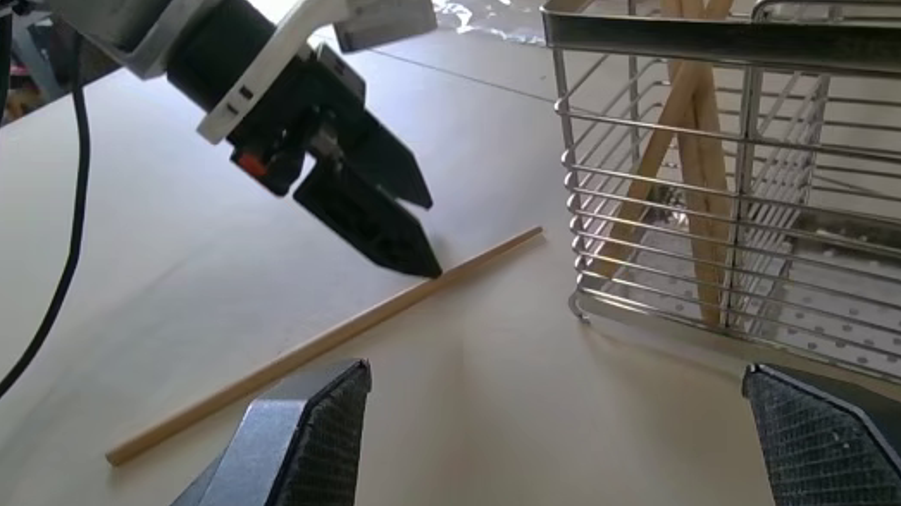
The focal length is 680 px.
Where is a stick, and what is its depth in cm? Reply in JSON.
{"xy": [300, 355], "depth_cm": 33.0}
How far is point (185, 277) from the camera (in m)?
0.399
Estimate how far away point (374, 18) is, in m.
0.268
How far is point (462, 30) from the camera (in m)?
0.576
